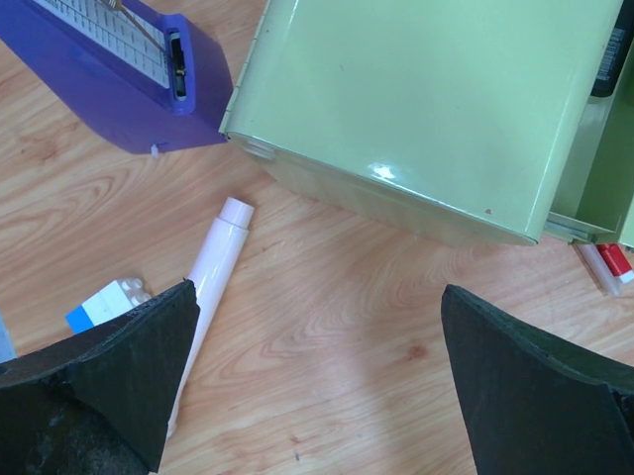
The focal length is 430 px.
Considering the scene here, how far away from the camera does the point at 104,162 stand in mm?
404

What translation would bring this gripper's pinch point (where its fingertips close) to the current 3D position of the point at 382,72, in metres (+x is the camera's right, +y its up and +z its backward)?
(0.027, 0.088, -0.030)

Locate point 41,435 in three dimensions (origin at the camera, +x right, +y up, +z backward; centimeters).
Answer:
(-4.3, -3.1, -6.6)

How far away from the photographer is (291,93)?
179mm

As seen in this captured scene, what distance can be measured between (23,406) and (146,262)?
13.86 inches

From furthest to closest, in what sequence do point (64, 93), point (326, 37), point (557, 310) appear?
1. point (557, 310)
2. point (64, 93)
3. point (326, 37)

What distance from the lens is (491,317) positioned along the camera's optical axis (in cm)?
10.8

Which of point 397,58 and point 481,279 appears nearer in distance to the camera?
point 397,58

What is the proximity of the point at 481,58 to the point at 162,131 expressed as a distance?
261 millimetres

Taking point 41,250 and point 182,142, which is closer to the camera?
point 182,142

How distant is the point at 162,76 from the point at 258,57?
0.16 m

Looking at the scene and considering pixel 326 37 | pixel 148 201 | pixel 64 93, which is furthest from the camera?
pixel 148 201

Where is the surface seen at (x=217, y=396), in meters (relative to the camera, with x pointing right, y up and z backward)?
(-0.089, -0.142, -0.381)

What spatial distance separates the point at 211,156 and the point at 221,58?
8.7cm

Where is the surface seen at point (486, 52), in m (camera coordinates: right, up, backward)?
(0.072, 0.079, -0.181)

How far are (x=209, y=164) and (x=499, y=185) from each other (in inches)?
10.88

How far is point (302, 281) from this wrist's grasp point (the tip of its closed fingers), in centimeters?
22.8

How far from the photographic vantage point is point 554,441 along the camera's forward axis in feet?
0.25

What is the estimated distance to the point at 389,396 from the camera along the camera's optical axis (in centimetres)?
36.2

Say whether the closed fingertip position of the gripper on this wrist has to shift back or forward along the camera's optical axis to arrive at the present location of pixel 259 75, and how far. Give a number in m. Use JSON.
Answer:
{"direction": "forward", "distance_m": 0.031}

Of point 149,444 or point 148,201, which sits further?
point 148,201

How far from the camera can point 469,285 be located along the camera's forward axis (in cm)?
35.8

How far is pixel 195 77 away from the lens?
12.99 inches

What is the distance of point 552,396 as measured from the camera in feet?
0.26

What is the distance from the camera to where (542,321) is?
1.146ft

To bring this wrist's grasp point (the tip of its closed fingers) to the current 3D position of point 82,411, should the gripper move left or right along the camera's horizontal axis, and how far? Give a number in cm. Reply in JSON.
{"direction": "left", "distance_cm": 4.3}

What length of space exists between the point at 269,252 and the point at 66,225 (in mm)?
199
